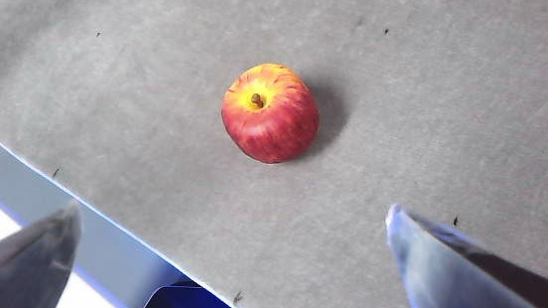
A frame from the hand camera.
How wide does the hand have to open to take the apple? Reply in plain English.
About 6.5 cm across.
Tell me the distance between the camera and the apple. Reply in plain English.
I'd estimate 31.5 cm.
